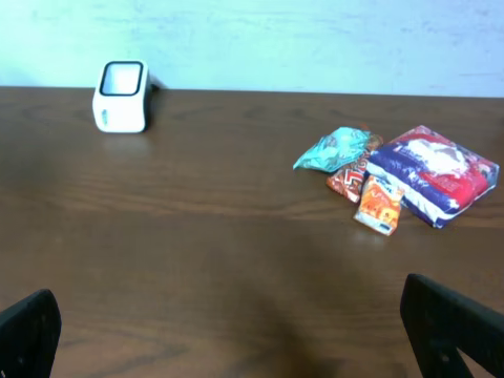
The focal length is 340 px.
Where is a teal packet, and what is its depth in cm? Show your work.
Location: (339, 148)
Edge pixels: (303, 167), (369, 132)
Apparent span = √((369 − 303)² + (167 − 132)²) = 75 px
Real span ≈ 11.4 cm
Depth = focal length × real span / apparent span = 340 × 11.4 / 75 = 51.7 cm
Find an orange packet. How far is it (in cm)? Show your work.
Location: (378, 211)
Edge pixels: (361, 200), (399, 212)
Apparent span = √((399 − 361)² + (212 − 200)²) = 40 px
Real span ≈ 5.1 cm
Depth = focal length × real span / apparent span = 340 × 5.1 / 40 = 43.3 cm
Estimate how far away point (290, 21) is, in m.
0.623
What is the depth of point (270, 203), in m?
0.493
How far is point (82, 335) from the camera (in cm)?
36.0
